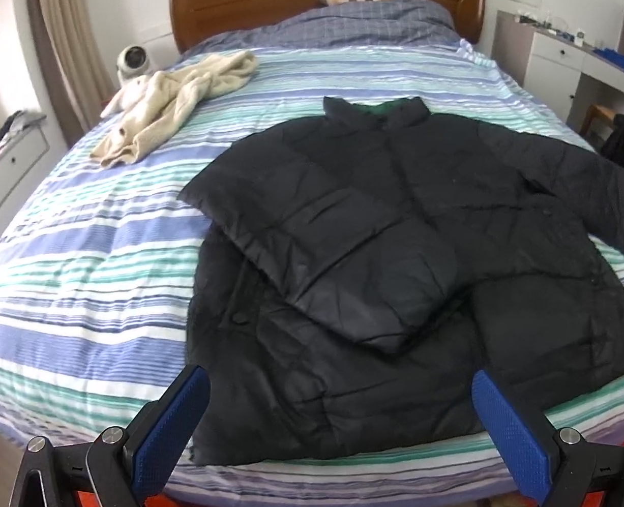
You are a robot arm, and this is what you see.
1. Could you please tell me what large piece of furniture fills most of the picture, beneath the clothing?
A bed
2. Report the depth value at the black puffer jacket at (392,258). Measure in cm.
25.2cm.
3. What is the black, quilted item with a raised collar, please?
A puffer jacket
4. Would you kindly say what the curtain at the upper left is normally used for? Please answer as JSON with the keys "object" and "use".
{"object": "curtain", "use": "covering a window to block light and give privacy"}
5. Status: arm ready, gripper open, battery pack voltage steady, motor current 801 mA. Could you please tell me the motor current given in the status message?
801 mA
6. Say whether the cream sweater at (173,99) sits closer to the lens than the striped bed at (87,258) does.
No.
